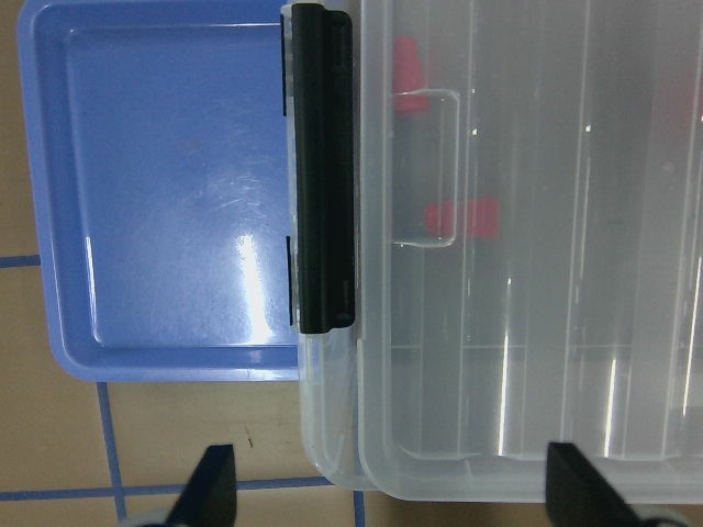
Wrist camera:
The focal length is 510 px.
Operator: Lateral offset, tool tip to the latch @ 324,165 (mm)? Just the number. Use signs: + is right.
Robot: -29
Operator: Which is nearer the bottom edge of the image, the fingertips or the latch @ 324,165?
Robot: the fingertips
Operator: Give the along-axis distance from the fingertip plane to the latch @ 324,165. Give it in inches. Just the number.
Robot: 5.2
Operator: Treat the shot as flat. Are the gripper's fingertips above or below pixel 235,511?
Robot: above
